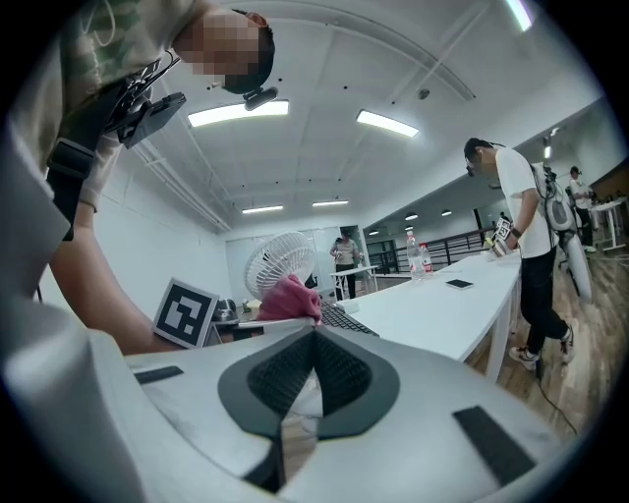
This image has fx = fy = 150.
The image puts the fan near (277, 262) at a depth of 0.23 m.
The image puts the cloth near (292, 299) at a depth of 0.18 m.
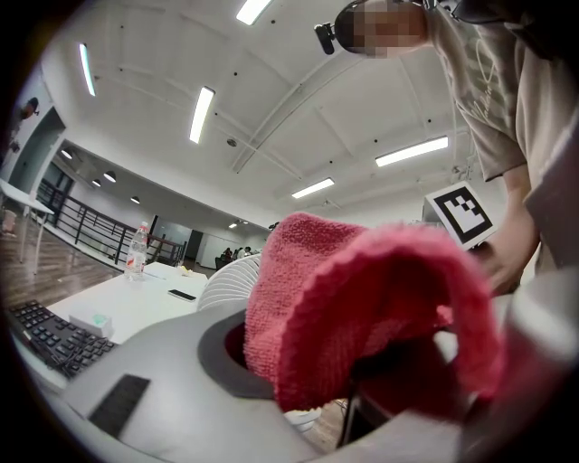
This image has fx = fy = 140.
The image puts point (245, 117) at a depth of 2.14 m.
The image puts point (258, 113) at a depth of 2.07 m.
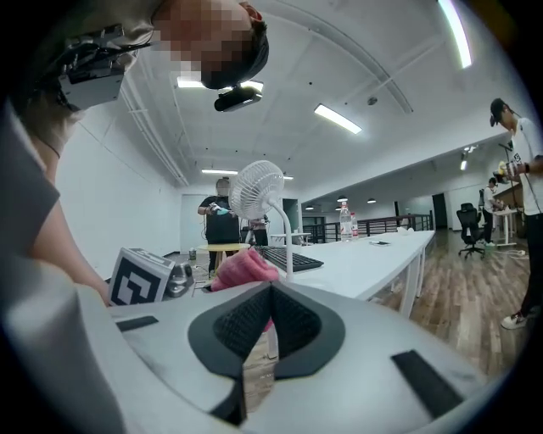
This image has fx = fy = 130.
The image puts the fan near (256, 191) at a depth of 0.25 m.
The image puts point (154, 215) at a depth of 2.74 m.
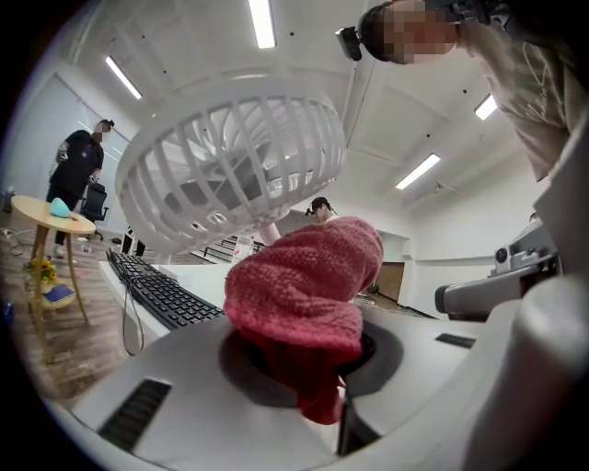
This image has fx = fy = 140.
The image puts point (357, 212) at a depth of 3.71 m.
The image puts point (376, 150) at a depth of 2.54 m.
